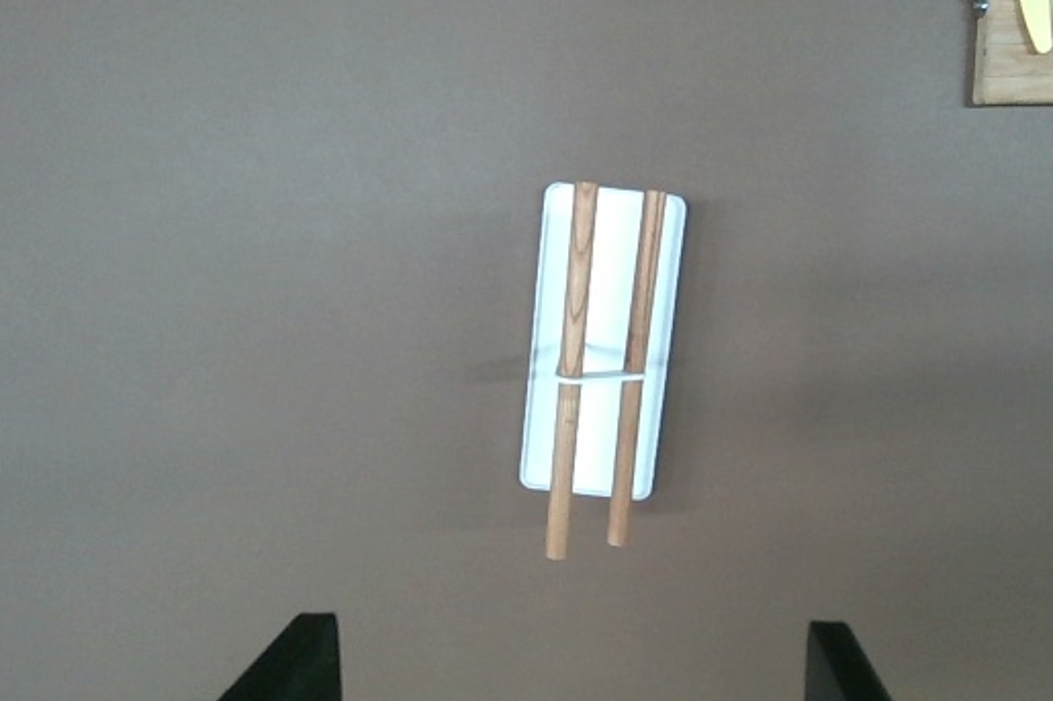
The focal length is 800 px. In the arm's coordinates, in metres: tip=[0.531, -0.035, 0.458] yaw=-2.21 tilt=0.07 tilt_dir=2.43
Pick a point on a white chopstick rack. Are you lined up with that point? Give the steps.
White chopstick rack: pixel (604, 332)
Spot straight below the gripper: (610, 380)
Error right in the picture ≈ -0.005 m
Error up in the picture ≈ 0.024 m
Picture right, in the arm's axes = (cos(yaw), sin(yaw)) = (cos(-2.21), sin(-2.21)) = (-0.597, -0.803)
Picture up, in the arm's axes = (-sin(yaw), cos(yaw)) = (0.803, -0.597)
Move = error right · picture right + error up · picture up = -0.005 · (-0.597, -0.803) + 0.024 · (0.803, -0.597) = (0.022, -0.010) m
Goal = tip + move = (0.531, -0.035) + (0.022, -0.010) = (0.553, -0.045) m
Distance to move = √(0.022² + (-0.010)²) = 0.024 m
Lined up (within 0.02 m)? 0.024 ≥ 0.02, so no
